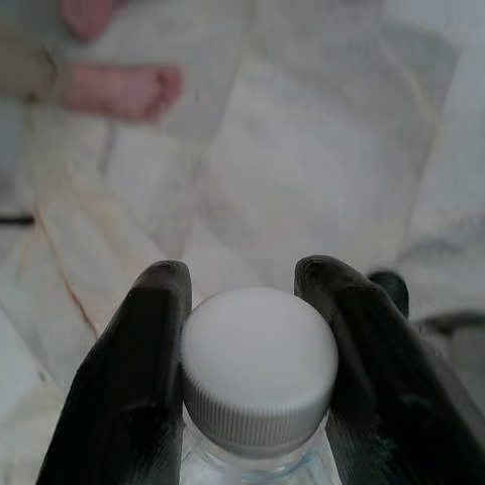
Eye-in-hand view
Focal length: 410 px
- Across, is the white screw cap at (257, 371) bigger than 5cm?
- nope
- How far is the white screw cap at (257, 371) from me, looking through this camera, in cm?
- 6.6cm
